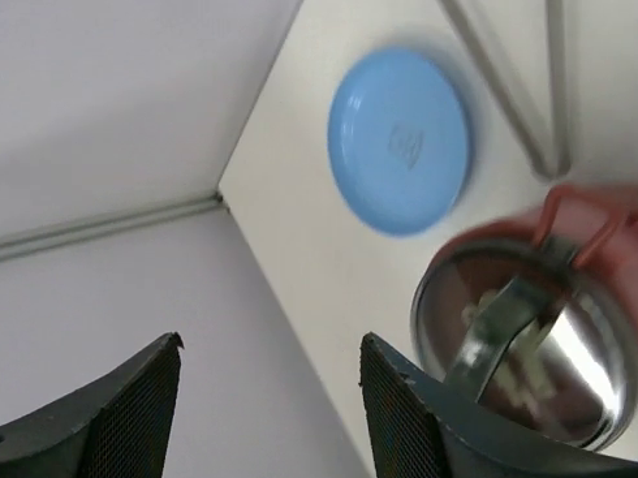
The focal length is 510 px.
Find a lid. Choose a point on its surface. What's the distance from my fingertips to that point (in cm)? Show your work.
Where the fingertips would meet: pixel (267, 342), depth ~ 14.9 cm
Lid: pixel (400, 132), depth ~ 55.9 cm
Forward = object depth - fingertip depth = 55.9 - 14.9 = 41.0 cm
Right of the fingertips ~ 13.6 cm
Down from the fingertips ~ -17.5 cm
Straight-line distance = sqrt(forward**2 + right**2 + down**2) = sqrt(41.0**2 + 13.6**2 + (-17.5)**2) = 46.6 cm
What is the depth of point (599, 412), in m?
0.282
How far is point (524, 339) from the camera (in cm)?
31.3
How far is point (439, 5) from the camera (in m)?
0.484
